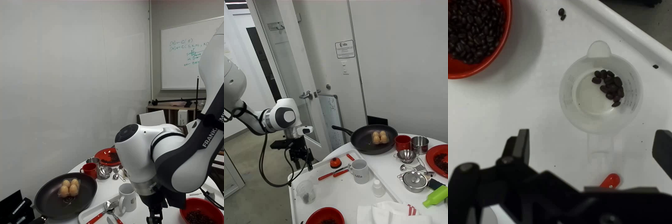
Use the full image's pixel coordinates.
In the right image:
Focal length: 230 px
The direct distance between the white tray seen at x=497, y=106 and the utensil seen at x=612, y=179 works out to 196 mm.
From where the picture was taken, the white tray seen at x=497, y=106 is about 341 mm away.
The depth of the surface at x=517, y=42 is 327 mm.
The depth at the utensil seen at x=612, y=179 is 316 mm.
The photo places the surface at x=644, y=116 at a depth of 311 mm.
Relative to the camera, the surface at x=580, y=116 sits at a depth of 312 mm.
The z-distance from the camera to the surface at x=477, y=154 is 354 mm.
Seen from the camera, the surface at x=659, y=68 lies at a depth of 302 mm.
